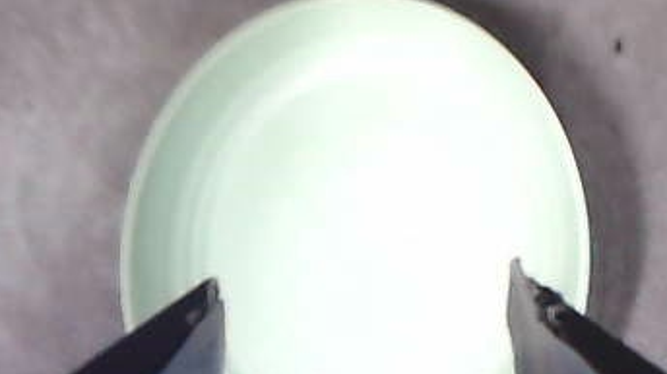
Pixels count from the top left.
[request] How much reach is still needed along the approach axis to get level with the plate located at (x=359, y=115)?
[reply] 8.3 in
